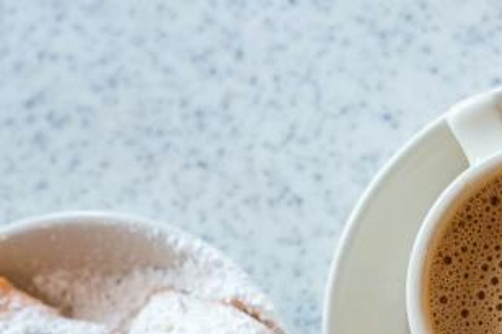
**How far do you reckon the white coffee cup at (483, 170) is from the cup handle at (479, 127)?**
15 mm

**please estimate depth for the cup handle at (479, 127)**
510 mm

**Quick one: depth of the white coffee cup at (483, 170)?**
502 mm

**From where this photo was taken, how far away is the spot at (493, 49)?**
574 mm

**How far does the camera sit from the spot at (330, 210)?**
572 mm

